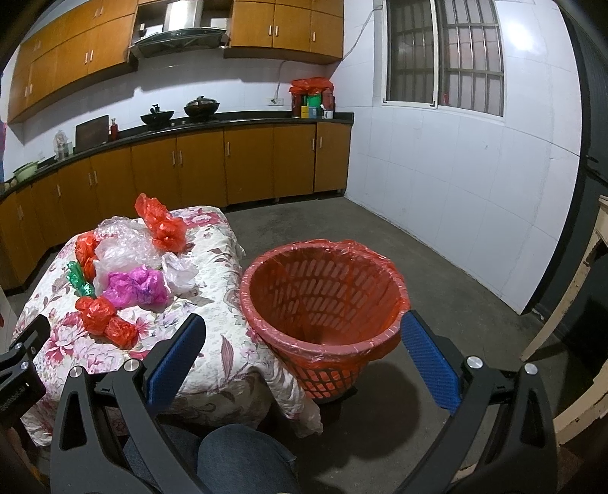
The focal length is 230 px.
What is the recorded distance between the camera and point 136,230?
1.396 ft

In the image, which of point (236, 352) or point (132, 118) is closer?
point (236, 352)

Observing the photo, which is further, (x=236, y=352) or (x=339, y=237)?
(x=339, y=237)

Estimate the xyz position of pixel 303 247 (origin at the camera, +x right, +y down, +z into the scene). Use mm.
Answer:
(0, 1, 493)

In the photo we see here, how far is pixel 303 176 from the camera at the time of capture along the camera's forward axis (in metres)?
2.044

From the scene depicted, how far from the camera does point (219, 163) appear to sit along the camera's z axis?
1676 mm

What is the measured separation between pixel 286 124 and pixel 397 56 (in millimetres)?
1218

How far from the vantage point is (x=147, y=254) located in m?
0.388

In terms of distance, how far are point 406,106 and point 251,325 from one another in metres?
1.806

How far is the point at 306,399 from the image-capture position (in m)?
0.308

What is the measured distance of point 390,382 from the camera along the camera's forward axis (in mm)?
683

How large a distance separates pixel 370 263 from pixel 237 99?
87.47 inches

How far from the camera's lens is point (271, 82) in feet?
6.417

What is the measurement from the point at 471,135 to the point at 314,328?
4.496 feet

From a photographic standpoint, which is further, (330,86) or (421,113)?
(330,86)

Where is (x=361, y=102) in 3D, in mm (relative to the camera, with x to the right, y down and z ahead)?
(519, -1308, 1775)

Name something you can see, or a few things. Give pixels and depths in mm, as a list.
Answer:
- white tiled wall (456, 190): 1212 mm

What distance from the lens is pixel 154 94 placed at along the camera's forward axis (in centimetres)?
150.9
